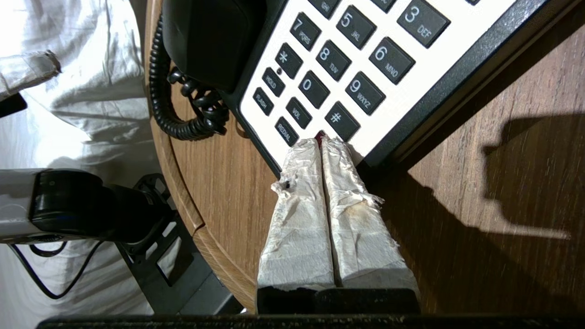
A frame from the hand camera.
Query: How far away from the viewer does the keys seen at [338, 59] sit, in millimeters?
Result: 117 mm
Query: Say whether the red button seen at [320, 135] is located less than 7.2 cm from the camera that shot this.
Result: Nope
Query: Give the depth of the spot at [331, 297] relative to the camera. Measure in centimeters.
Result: 6.3 cm
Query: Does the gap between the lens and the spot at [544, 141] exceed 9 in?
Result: Nope
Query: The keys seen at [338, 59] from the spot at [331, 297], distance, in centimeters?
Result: 8.9 cm
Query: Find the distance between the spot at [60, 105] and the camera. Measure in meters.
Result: 0.405 m
